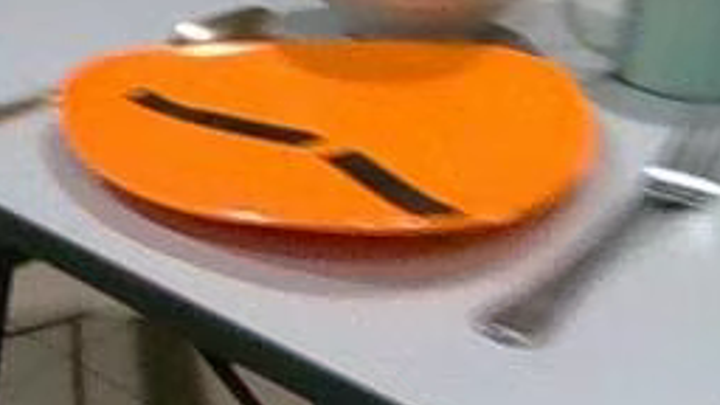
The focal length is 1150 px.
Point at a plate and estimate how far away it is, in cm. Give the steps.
Position in the image: (344, 136)
Opposite edges: (68, 139), (597, 139)
Apparent size = 597 - 68 = 529 px
Actual size: about 20.4 cm
Depth = focal length * actual size / apparent size = 1150 * 20.4 / 529 = 44.3 cm
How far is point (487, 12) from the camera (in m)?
0.548
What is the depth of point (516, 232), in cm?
40.4
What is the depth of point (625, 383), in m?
0.327
